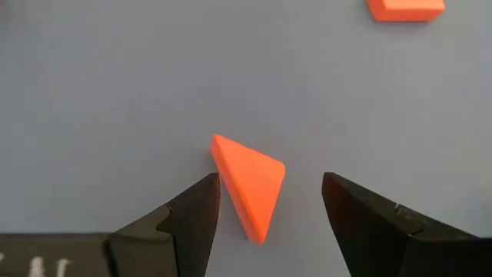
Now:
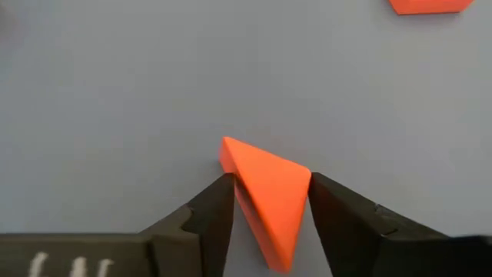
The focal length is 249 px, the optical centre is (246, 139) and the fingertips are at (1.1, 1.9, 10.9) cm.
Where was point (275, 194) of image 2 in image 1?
[257, 185]
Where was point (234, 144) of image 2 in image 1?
[222, 141]
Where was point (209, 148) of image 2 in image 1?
[200, 141]
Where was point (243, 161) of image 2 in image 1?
[230, 156]
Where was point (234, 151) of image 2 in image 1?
[222, 147]
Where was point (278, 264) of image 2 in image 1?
[256, 238]
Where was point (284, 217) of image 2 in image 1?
[263, 203]
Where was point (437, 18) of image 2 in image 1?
[409, 25]
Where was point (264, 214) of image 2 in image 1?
[246, 200]
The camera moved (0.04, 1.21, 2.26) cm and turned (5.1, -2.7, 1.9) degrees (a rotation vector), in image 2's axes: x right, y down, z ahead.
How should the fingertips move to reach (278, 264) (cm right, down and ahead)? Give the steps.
Same point in image 1: (256, 238)
Lens distortion: small
Without the rotation = (256, 238) rotated by (-5.1, 2.7, -1.9) degrees = (272, 264)
Disparity in x = 272 − 278 = -6 px, too small to triangulate
Estimated depth ≈ 9.3 cm
Right of the camera = (x − centre x) × depth / focal length = (278 − 246) × 9.3 / 249 = 1.2 cm
Down from the camera = (y − centre y) × depth / focal length = (264 − 139) × 9.3 / 249 = 4.7 cm
From the fingertips = (right, down, depth) − fingertips = (1.2, 4.7, 9.3) − (1.1, 1.9, 10.9) = (0.1, 2.8, -1.6) cm
Between the fingers? no
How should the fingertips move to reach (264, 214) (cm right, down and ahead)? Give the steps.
Same point in image 1: (246, 200)
Lens distortion: small, but the shift is too small to rely on once the turn is undone
Estimated depth ≈ 9.0 cm
Right of the camera = (x − centre x) × depth / focal length = (264 − 246) × 9.0 / 249 = 0.7 cm
Down from the camera = (y − centre y) × depth / focal length = (214 − 139) × 9.0 / 249 = 2.7 cm
From the fingertips = (right, down, depth) − fingertips = (0.7, 2.7, 9.0) − (1.1, 1.9, 10.9) = (-0.4, 0.8, -1.9) cm
Between the fingers? yes
